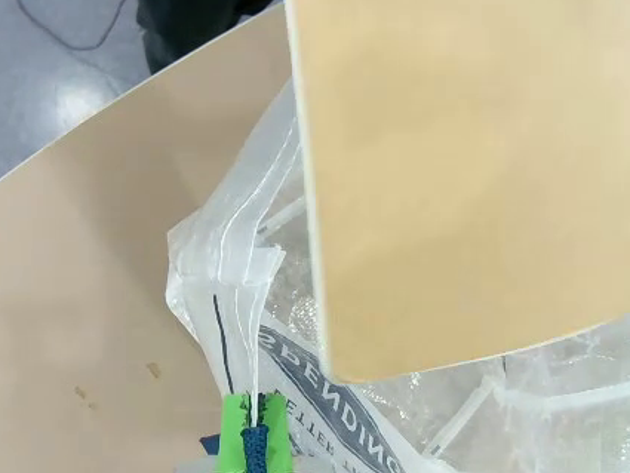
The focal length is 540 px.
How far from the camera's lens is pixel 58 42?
1.221 m

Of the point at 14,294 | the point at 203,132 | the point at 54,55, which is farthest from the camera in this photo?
the point at 54,55

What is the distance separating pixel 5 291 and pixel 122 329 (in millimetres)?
96

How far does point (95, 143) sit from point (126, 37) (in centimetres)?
103.4

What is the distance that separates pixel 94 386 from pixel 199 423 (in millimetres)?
84

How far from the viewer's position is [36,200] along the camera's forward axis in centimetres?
37.0

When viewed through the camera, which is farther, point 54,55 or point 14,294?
point 54,55

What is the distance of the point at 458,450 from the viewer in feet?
1.278

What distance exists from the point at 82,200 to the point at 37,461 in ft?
0.670

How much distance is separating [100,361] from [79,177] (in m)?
0.141

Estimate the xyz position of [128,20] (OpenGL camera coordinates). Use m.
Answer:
(-0.477, 0.576, -1.276)

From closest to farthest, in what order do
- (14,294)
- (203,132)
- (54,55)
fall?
(14,294), (203,132), (54,55)

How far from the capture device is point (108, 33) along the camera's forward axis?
1.257 m

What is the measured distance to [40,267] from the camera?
36.5 centimetres

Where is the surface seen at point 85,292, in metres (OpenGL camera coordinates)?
(-0.170, -0.040, -0.372)

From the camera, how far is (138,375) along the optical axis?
374 millimetres

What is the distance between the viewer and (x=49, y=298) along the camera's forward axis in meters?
0.364

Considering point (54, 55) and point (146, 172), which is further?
point (54, 55)

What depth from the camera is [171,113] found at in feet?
1.334

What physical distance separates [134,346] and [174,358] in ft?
0.103

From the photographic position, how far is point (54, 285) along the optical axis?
36.6cm

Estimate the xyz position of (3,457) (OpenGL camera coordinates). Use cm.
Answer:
(-23.5, -16.7, -33.6)
